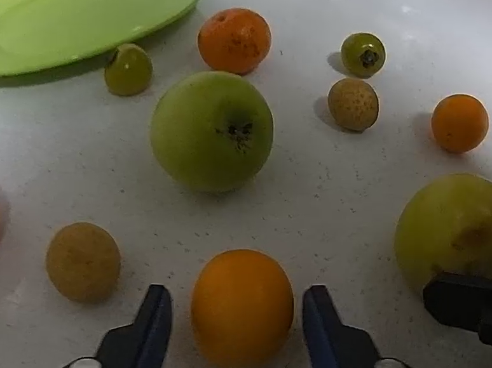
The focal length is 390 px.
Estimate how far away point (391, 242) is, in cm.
15.4
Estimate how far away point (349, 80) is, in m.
0.187
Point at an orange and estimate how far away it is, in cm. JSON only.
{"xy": [242, 311], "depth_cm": 10.6}
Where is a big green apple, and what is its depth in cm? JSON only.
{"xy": [212, 130], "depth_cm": 13.8}
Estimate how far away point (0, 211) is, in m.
0.160
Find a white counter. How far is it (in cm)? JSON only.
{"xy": [463, 18], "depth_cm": 32.2}
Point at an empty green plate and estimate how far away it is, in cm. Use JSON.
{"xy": [77, 14], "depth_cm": 28.0}
